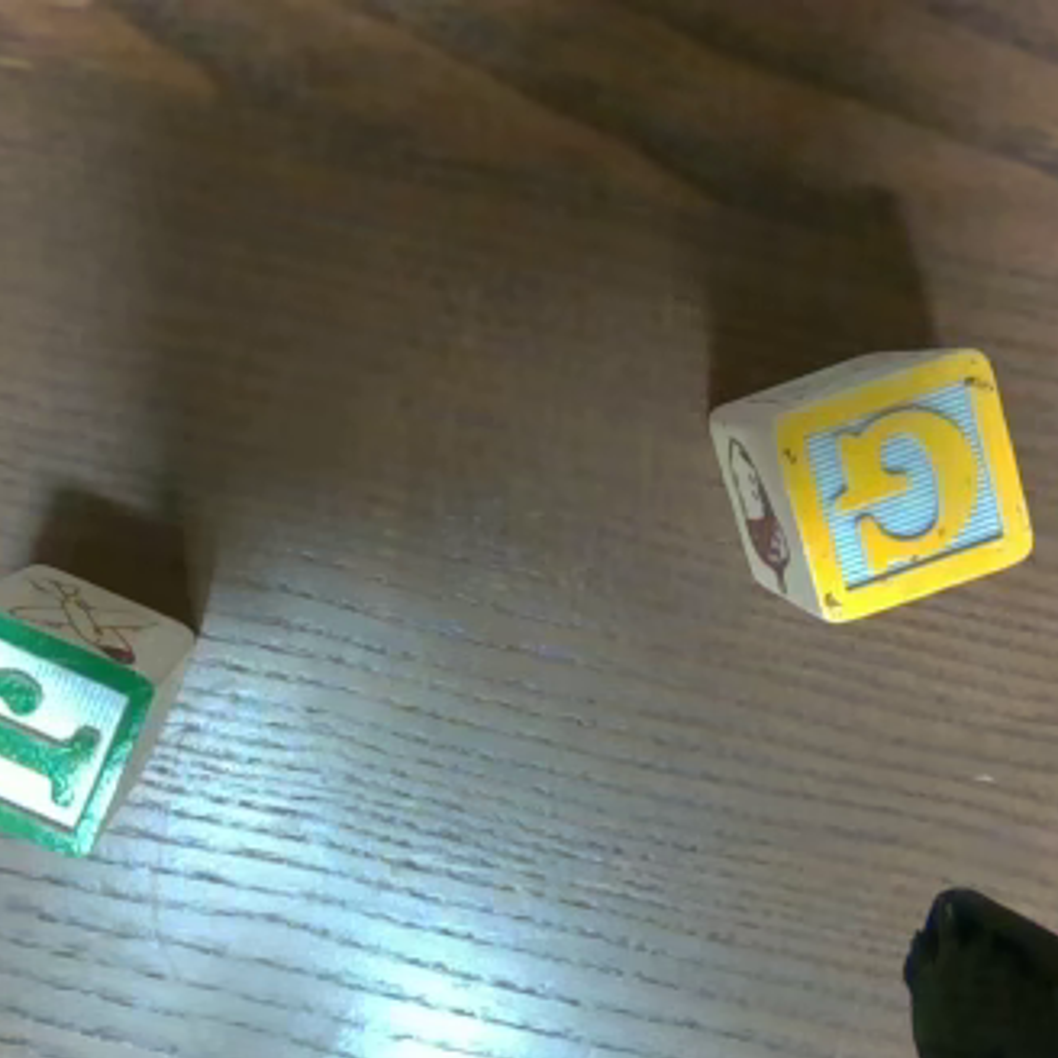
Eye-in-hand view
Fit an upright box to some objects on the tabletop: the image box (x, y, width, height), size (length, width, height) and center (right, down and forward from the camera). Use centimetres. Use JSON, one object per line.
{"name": "wooden letter block", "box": [710, 348, 322, 275], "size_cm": [3.3, 3.2, 3.0], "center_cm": [4.6, -0.8, 16.1]}

